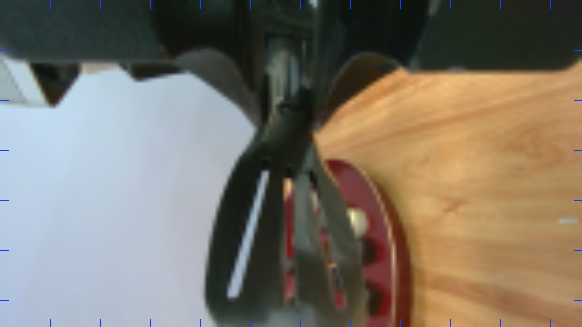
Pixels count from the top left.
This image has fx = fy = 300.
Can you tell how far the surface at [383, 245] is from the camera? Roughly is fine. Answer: 0.30 metres or so.
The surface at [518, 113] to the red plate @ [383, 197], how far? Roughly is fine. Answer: ~0.13 metres
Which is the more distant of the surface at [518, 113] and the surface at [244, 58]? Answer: It's the surface at [518, 113].
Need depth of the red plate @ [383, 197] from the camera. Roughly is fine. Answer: Estimated at 0.30 metres.
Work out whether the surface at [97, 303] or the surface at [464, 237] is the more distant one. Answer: The farther one is the surface at [97, 303].
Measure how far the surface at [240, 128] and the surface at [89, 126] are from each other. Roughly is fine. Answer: Approximately 0.34 metres.
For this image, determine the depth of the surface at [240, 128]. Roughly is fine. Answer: Roughly 0.78 metres from the viewpoint.
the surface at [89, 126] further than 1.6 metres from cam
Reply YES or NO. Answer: NO
